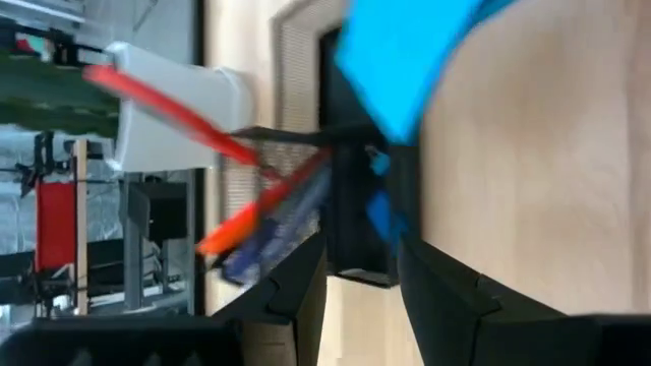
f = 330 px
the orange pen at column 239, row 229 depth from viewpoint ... 22.2cm
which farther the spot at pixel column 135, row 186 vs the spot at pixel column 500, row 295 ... the spot at pixel column 135, row 186
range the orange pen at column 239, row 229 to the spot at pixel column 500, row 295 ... 18.3cm
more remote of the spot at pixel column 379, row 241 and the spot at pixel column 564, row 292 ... the spot at pixel column 379, row 241
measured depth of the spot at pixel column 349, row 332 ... 27.5cm
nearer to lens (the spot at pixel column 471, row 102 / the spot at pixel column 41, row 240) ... the spot at pixel column 471, row 102
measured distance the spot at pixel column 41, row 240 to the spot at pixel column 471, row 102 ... 275.8cm
